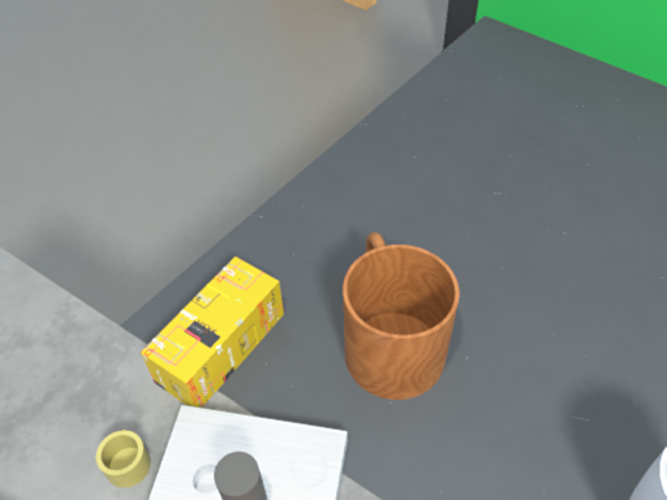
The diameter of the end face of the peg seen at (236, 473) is 1.1 in.
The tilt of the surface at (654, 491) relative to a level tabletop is 89 degrees.
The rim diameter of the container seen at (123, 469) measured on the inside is 1.0 in.
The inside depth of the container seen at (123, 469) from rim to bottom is 0.9 in.
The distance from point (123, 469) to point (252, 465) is 4.5 in.
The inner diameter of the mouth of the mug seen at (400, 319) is 3.1 in.
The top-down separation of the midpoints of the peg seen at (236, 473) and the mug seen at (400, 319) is 6.7 in.
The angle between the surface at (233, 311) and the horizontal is 0 degrees.
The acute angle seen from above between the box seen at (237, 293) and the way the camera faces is 36 degrees.
